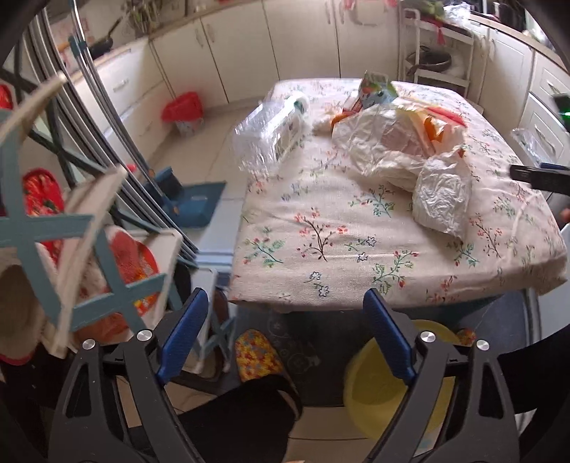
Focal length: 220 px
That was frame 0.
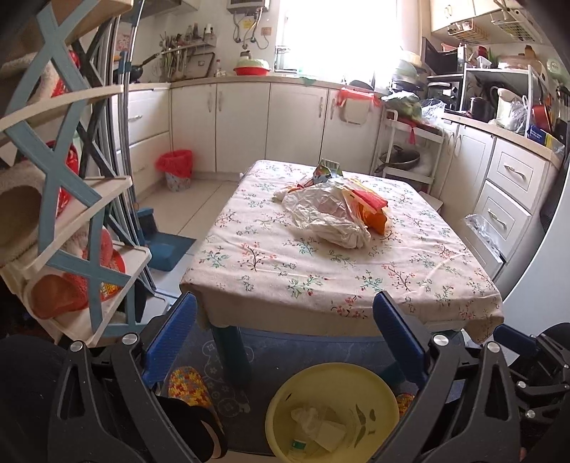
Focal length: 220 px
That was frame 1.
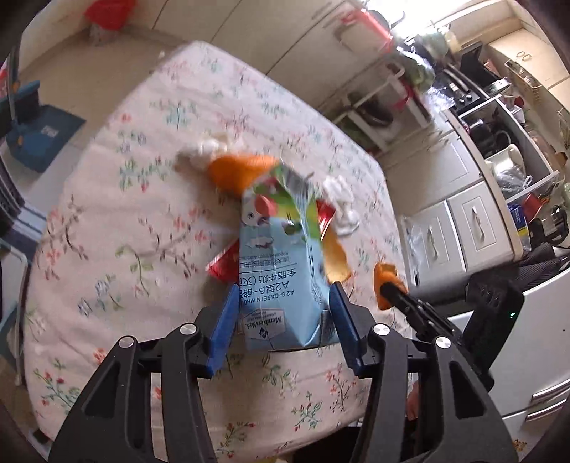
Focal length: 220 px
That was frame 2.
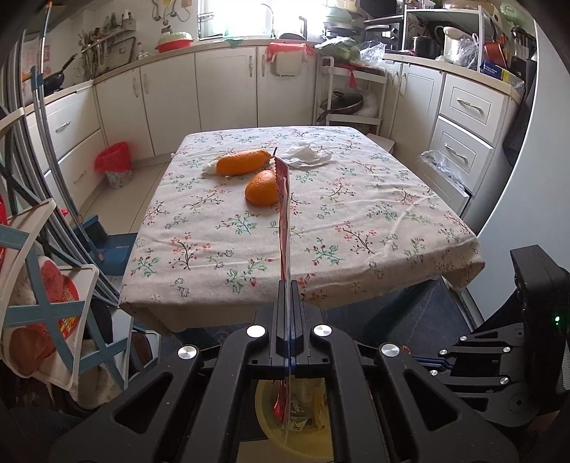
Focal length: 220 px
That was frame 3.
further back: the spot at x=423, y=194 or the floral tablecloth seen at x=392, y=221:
The spot at x=423, y=194.
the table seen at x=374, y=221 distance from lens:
0.277 metres.
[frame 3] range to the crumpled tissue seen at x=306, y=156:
0.405 metres.
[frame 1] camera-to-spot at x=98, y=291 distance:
0.238 metres.
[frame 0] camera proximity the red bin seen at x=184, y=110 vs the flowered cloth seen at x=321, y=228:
The flowered cloth.
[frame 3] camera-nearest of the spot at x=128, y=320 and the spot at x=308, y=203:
The spot at x=308, y=203.
